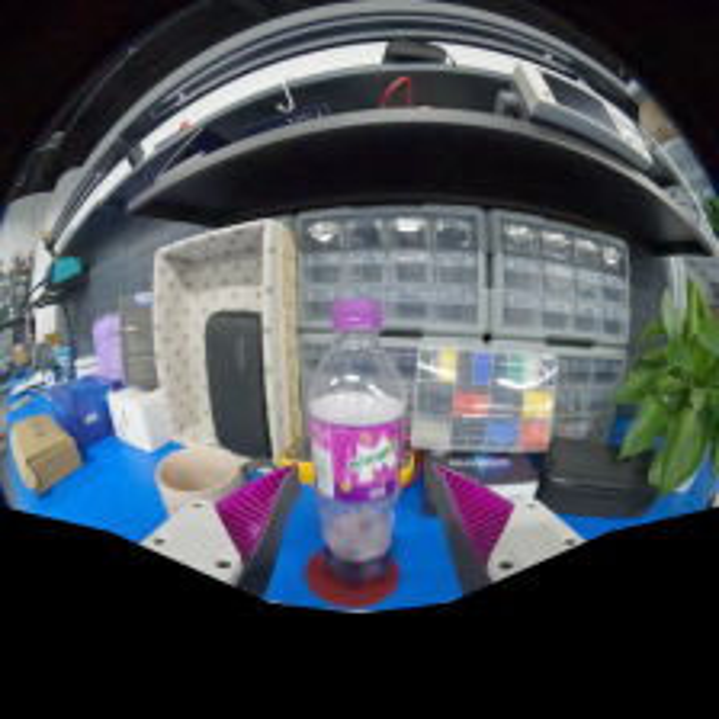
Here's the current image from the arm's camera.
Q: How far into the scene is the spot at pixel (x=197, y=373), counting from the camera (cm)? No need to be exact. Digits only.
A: 46
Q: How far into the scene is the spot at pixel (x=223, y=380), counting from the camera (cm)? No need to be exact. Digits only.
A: 36
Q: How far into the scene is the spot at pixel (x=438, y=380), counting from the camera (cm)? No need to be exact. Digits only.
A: 34
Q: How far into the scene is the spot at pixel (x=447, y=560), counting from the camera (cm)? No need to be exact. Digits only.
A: 21
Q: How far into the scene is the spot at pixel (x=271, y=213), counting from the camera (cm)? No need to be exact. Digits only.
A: 55
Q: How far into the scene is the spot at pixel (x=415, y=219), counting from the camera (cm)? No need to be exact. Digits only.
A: 35
